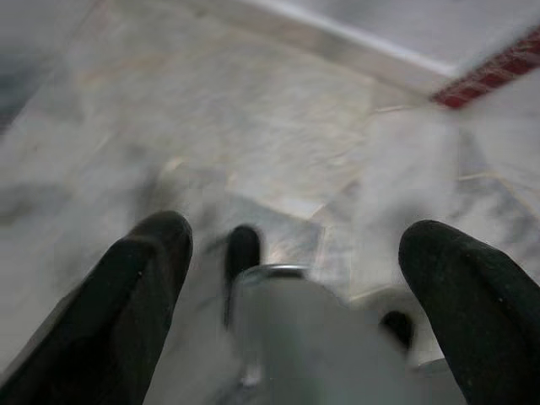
**At what distance from the camera does the spot at pixel (174, 231) appear?**
3.5 inches

**Give me the range from the camera to the spot at pixel (179, 49).**
25.9 inches

**The spot at pixel (27, 104) is how far from the camera?**
24.8 inches

**Report the depth value at the spot at pixel (472, 278).**
2.8 inches

**From the camera, how far is the spot at pixel (483, 295)?**
2.7 inches

**Please report the distance between the lens and the spot at pixel (284, 84).**
26.2 inches

